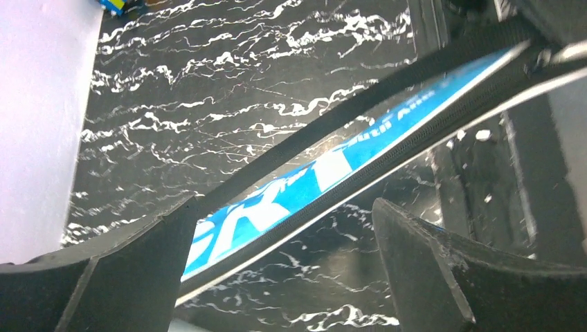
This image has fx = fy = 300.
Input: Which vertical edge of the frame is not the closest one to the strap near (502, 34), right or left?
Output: left
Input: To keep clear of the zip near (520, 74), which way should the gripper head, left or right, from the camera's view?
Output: left
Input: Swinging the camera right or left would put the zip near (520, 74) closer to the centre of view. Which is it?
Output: right
